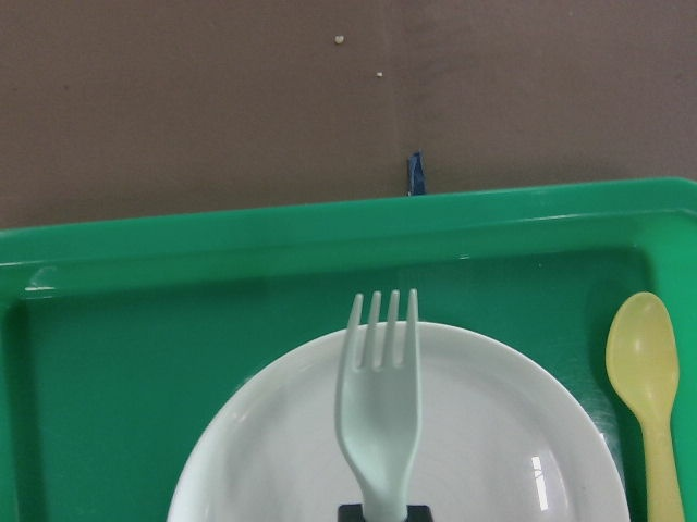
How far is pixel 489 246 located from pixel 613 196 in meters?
0.05

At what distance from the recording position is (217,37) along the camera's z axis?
216 mm

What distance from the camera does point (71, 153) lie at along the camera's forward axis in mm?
210

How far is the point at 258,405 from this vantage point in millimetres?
198

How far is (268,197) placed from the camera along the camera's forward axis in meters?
0.22

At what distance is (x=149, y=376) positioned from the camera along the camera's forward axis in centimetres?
20.9

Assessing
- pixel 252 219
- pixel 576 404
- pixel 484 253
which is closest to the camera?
pixel 252 219

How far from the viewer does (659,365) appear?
215 mm

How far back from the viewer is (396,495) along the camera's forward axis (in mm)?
137

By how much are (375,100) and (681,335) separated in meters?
0.17

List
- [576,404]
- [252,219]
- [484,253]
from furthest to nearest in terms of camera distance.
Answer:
1. [484,253]
2. [576,404]
3. [252,219]

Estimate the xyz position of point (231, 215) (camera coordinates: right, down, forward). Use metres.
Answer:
(-0.041, -0.017, 0.177)

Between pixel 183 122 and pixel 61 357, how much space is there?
0.11 metres

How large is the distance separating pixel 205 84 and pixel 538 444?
0.20m

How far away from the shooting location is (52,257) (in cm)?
17.3

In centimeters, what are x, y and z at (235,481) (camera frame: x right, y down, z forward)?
(-4.5, 8.7, 20.0)

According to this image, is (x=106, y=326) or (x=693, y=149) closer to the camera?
(x=106, y=326)

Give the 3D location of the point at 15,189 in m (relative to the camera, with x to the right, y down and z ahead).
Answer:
(-0.137, -0.030, 0.207)

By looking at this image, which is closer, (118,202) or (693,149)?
(118,202)

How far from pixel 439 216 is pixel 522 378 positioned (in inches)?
2.96

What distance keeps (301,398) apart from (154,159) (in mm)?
117

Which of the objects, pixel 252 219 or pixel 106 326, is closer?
pixel 252 219

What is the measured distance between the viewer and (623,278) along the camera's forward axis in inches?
8.90
